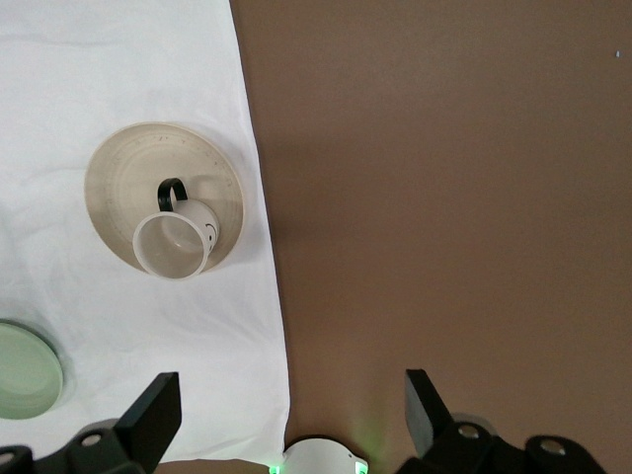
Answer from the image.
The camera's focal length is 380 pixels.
Quick one: depth of the point at (482, 365), in centimetres? Answer in JSON.
Answer: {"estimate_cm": 63.8}
What's the distance to the point at (94, 270) from the camera position, in centimetres? Answer in JSON.
Answer: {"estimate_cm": 59.9}
Tell me the distance from the viewpoint to the point at (267, 127). I need it in centimetres. Answer in JSON.
Answer: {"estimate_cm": 52.4}
Based on this photo, what's the distance between the point at (63, 420) and the point at (241, 101), in centimetres? Answer in JSON.
Answer: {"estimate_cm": 67.0}
Quick check: how far is the point at (521, 38) from the point at (267, 127), in centimetres? Answer in JSON.
Answer: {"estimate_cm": 34.5}
What depth would a depth sensor at the camera report for the point at (241, 101), in centimetres? Answer in JSON.
Answer: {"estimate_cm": 51.0}
How long would a straight line from the point at (482, 365) to the point at (94, 270) be, in centimetres? Answer in JSON.
Answer: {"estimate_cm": 65.1}
Camera distance of the point at (171, 213), in centimetres? Answer in JSON.
Answer: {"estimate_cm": 47.4}
